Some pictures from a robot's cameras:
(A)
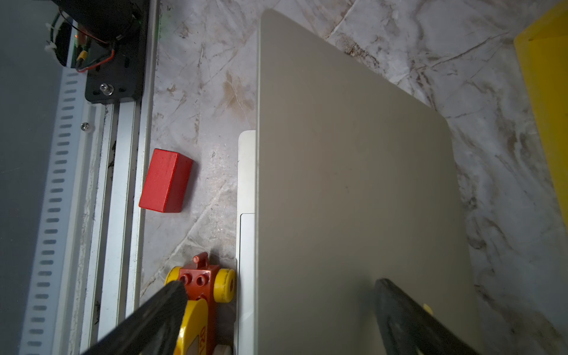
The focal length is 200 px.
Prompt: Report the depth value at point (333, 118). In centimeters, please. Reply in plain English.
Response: 10.7 cm, roughly.

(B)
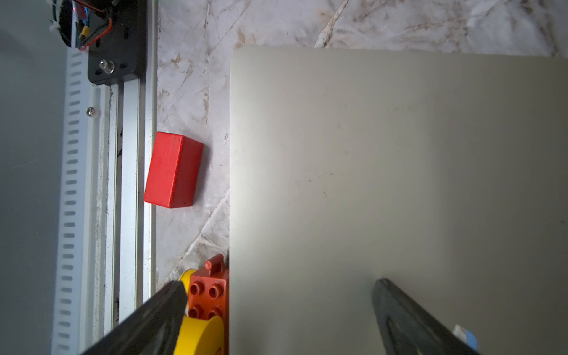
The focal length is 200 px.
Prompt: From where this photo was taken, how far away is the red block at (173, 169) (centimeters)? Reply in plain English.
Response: Depth: 16.6 cm.

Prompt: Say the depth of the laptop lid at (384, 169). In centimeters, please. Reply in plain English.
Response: 10.4 cm or so.

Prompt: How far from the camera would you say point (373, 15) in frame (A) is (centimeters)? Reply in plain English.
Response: Its depth is about 23.8 cm.

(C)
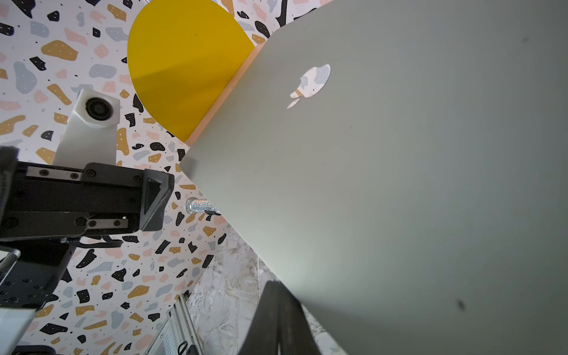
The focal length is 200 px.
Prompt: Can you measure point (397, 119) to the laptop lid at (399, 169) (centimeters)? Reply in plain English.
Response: Close to 2.4 cm.

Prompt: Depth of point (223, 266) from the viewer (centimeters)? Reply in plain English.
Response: Approximately 73.1 cm.

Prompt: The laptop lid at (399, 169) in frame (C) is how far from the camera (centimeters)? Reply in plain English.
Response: 7.4 cm from the camera.

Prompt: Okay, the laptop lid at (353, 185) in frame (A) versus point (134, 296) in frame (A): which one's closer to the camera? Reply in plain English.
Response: Closer: the laptop lid at (353, 185) in frame (A)

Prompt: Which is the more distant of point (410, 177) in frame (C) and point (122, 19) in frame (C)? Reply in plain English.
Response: Probably point (122, 19) in frame (C).

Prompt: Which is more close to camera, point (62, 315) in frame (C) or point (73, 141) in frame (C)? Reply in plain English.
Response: Closer: point (73, 141) in frame (C)

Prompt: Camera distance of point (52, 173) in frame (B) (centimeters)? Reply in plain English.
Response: Roughly 23.6 cm.

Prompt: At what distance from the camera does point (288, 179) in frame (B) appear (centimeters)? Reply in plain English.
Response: Roughly 10.5 cm.

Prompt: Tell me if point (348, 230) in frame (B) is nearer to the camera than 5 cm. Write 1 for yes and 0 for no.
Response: 0

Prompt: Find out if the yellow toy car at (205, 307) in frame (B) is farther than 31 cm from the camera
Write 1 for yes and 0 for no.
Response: 0

